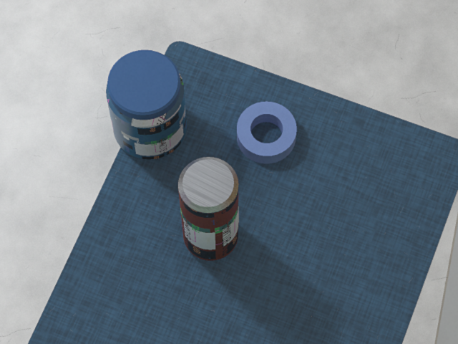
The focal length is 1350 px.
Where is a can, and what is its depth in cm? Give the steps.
Pixel: (209, 208)
Edge pixels: (180, 208), (237, 208)
Size in the image = 237 − 180 = 57 px
Real size ≈ 5.1 cm
Distance from the camera = focal length × real size / size in the image = 1350 × 5.1 / 57 = 120.8 cm
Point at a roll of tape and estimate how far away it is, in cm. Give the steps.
Pixel: (268, 115)
Edge pixels: (266, 102), (266, 163)
Size in the image = 163 − 102 = 61 px
Real size ≈ 6.2 cm
Distance from the camera = focal length × real size / size in the image = 1350 × 6.2 / 61 = 137.2 cm
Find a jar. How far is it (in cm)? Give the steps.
Pixel: (147, 104)
Edge pixels: (108, 108), (185, 100)
Size in the image = √((185 − 108)² + (108 − 100)²) = 77 px
Real size ≈ 7.2 cm
Distance from the camera = focal length × real size / size in the image = 1350 × 7.2 / 77 = 126.2 cm
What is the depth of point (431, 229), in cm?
130.9
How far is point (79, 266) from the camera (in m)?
1.296
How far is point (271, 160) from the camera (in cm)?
132.9
